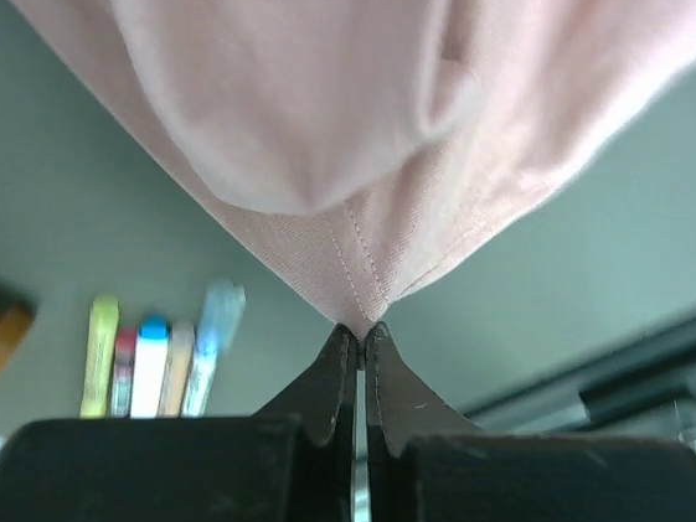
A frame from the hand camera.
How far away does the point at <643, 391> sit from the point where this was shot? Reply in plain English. The distance from the camera to the point at <643, 391> is 0.246 metres.
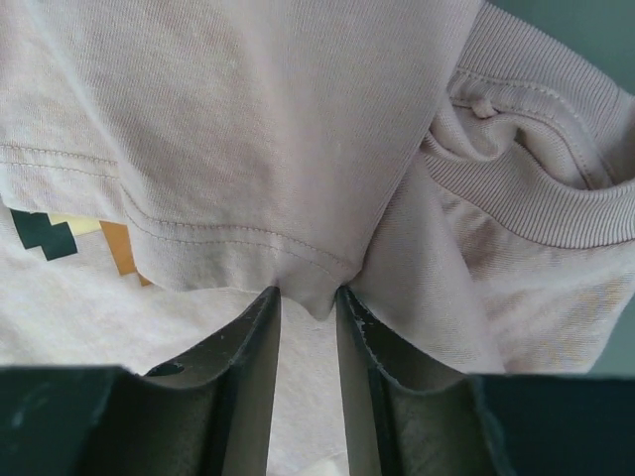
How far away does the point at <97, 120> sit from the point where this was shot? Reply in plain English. The distance from the camera to the point at <97, 120> is 0.116 metres.
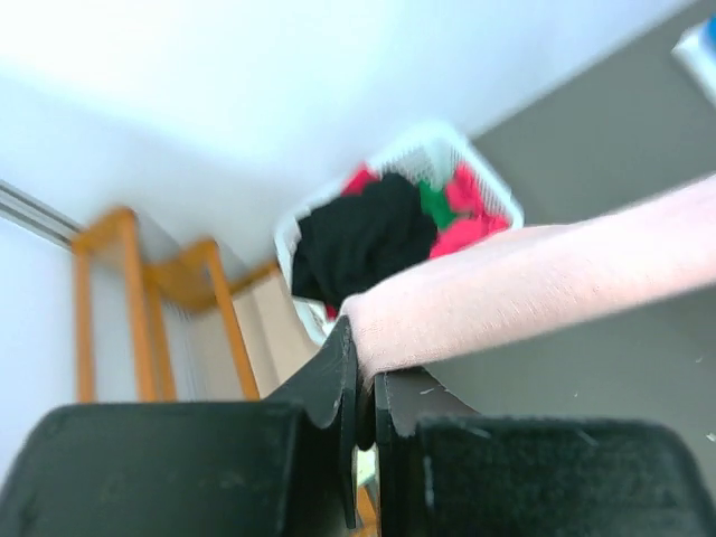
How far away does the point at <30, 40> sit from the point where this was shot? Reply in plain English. The distance from the camera to the point at <30, 40> is 0.465 metres.
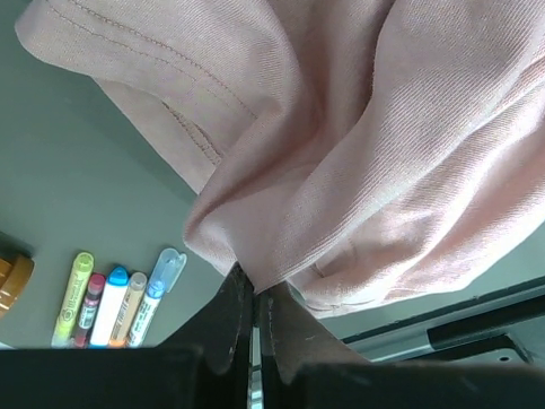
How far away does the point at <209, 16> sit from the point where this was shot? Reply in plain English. The distance from the camera to the point at <209, 16> is 0.132 metres.
